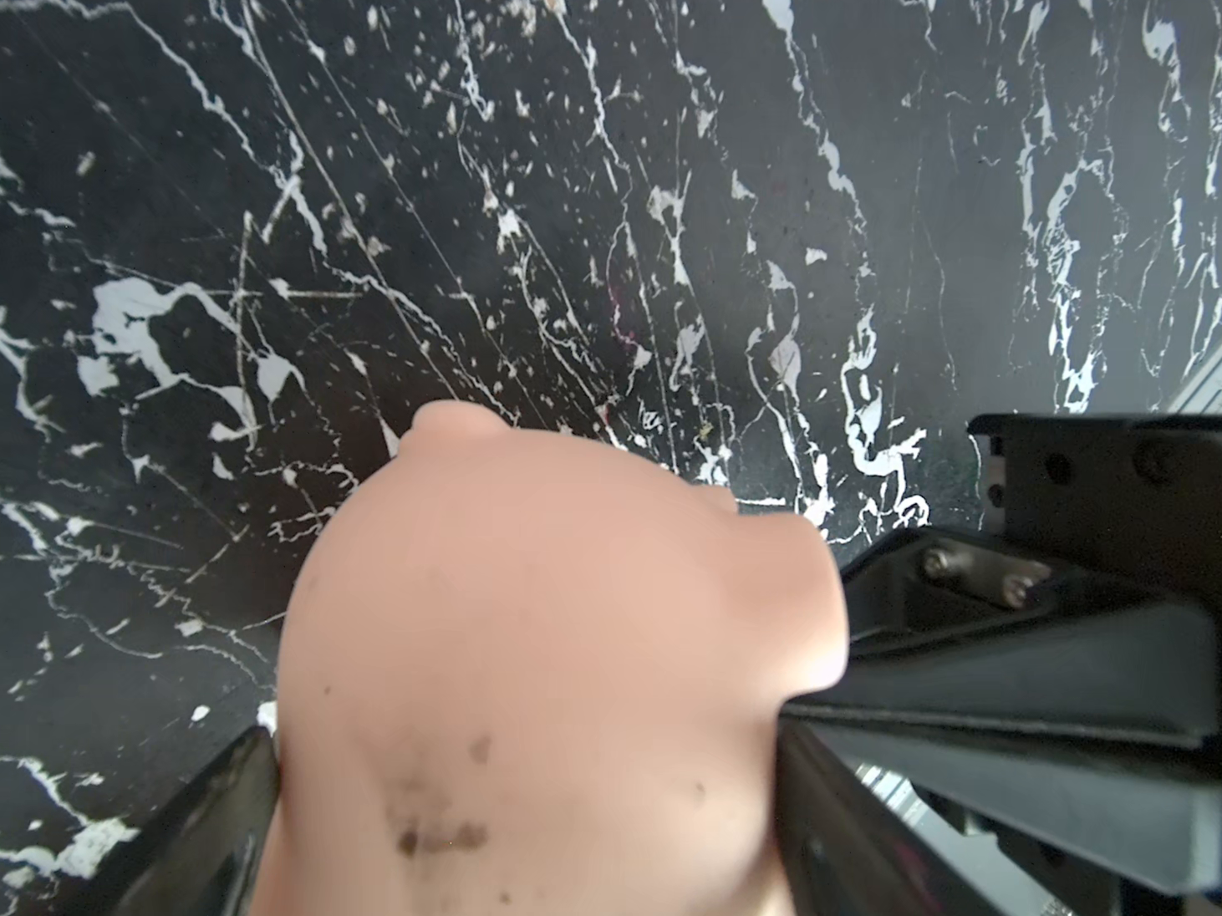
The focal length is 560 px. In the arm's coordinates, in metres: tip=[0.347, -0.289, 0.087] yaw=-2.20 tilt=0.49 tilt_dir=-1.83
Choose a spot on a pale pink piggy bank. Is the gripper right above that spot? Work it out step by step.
Pale pink piggy bank: at (554, 636)
Spot straight below the gripper: (528, 758)
Offset right in the picture ≈ 0.001 m
Offset up in the picture ≈ 0.026 m
Picture right, in the arm's axes = (cos(yaw), sin(yaw)) = (cos(-2.20), sin(-2.20)) = (-0.589, -0.808)
Picture up, in the arm's axes = (-sin(yaw), cos(yaw)) = (0.808, -0.589)
Move = offset right × picture right + offset up × picture up = 0.001 × (-0.589, -0.808) + 0.026 × (0.808, -0.589) = (0.020, -0.016) m
Target = tip + move = (0.347, -0.289) + (0.020, -0.016) = (0.367, -0.305) m
Distance to move = √(0.020² + (-0.016)²) = 0.026 m
Lined up (within 0.02 m)? 0.026 ≥ 0.02, so no
